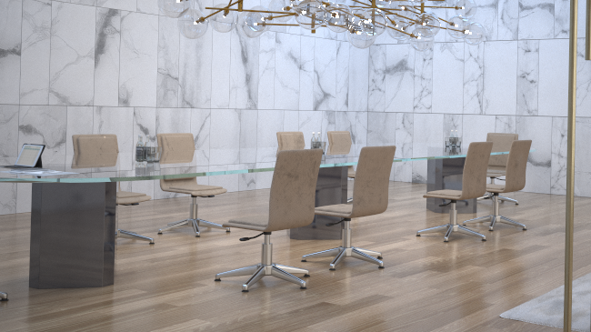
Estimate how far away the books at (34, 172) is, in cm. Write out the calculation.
Endpoints: (13, 173), (68, 172)
Physical size ≈ 35.0 cm
Apparent size = √((68 − 13)² + (173 − 172)²) = 55 px
Focal length ≈ 810 px
Depth = focal length × physical size / apparent size = 810 × 35.0 / 55 = 515.5 cm
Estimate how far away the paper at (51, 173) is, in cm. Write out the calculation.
Endpoints: (19, 172), (75, 172)
Physical size ≈ 35.5 cm
Apparent size = 75 − 19 = 56 px
Depth = focal length × physical size / apparent size = 810 × 35.5 / 56 = 513.5 cm
